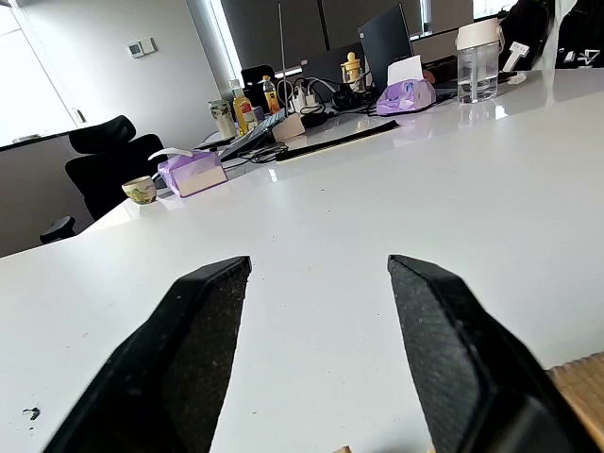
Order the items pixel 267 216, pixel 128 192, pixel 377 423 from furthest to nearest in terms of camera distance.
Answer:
pixel 128 192, pixel 267 216, pixel 377 423

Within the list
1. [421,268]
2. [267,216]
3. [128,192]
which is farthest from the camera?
[128,192]

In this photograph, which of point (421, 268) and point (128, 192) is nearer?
point (421, 268)

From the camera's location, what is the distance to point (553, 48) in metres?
0.786

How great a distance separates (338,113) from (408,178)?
77.8 cm

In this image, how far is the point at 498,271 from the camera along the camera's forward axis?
18.5 centimetres

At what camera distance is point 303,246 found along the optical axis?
0.273 m

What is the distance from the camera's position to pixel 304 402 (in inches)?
5.55

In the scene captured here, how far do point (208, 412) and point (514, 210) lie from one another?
0.269m

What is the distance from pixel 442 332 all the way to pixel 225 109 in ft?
3.974

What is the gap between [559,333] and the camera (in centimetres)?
14.1

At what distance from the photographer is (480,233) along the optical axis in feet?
0.736

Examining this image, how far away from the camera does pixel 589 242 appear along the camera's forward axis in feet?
0.615

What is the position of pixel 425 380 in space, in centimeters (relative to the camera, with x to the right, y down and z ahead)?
(2.9, 3.4, 7.1)

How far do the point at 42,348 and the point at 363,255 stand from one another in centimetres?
27.5

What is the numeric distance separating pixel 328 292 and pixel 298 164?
1.293ft

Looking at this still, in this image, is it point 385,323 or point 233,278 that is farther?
point 385,323

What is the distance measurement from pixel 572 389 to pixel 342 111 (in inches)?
43.27

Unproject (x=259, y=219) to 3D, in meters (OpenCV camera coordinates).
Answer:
(-0.064, -0.031, 0.359)

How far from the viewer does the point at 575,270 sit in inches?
6.74

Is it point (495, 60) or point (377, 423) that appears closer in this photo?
point (377, 423)

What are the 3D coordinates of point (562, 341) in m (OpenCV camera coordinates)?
(0.122, 0.047, 0.137)

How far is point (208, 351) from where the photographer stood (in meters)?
0.067
